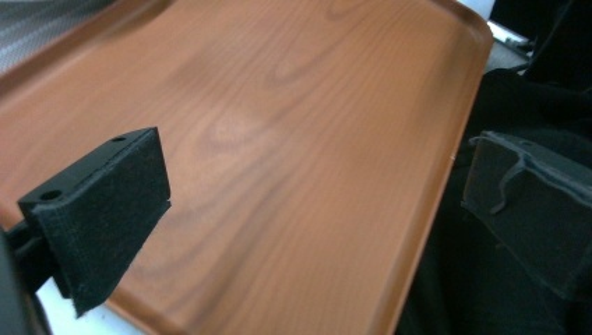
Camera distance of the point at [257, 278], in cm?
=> 16.6 centimetres
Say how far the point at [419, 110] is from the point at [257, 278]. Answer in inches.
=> 7.1 inches
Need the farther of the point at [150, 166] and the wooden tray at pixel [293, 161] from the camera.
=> the wooden tray at pixel [293, 161]
